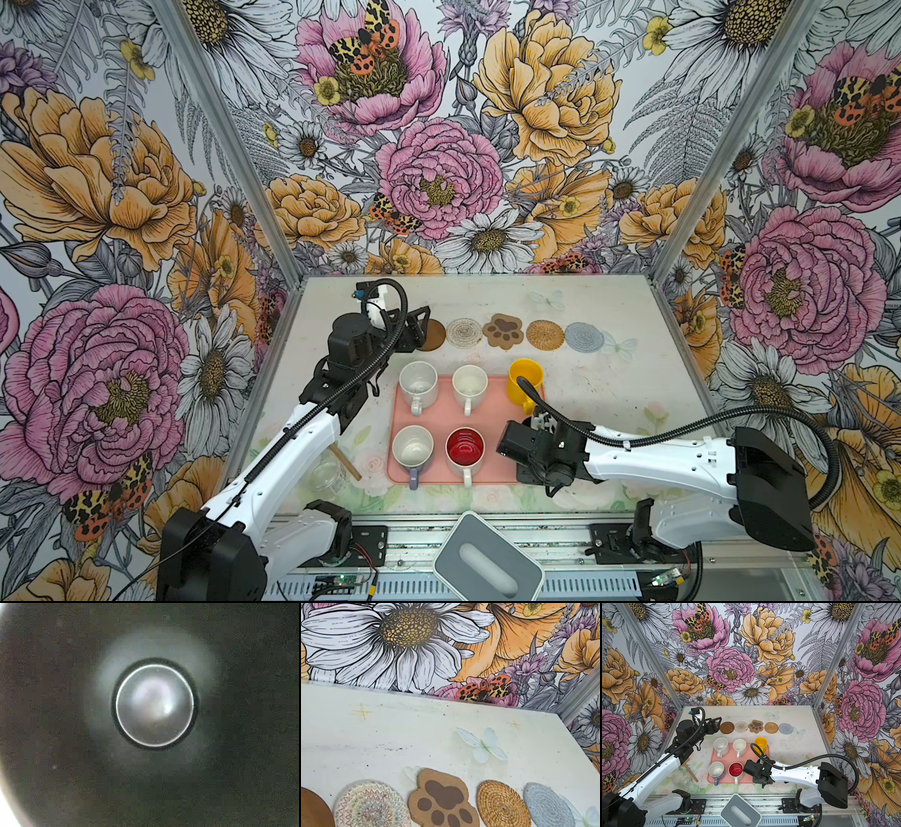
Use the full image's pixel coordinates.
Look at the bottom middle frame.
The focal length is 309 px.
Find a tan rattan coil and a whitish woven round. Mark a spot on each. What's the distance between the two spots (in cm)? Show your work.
Tan rattan coil: pixel (504, 811), depth ≈ 52.2 cm
Whitish woven round: pixel (372, 822), depth ≈ 39.8 cm
Difference in the image plane ≈ 19.9 cm
Depth difference = 52.2 − 39.8 = 12.4 cm
Distance = √(difference in the image plane² + depth difference²) = √(19.9² + 12.4²) = 23.4 cm
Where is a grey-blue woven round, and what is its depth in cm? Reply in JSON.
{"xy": [548, 811], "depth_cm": 57.4}
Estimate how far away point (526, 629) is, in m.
0.646
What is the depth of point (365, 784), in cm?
43.3
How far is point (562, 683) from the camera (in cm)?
83.3
